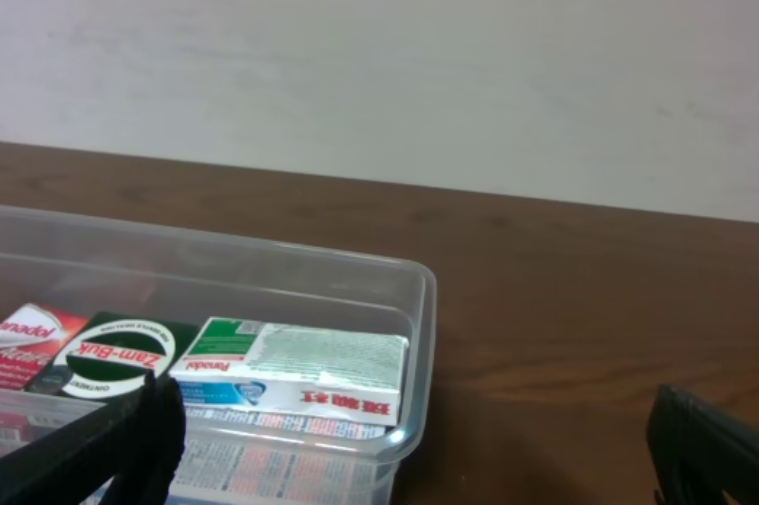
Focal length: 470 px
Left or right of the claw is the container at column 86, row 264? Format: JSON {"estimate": "left"}
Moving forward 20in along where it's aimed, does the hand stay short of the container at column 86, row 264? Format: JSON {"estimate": false}
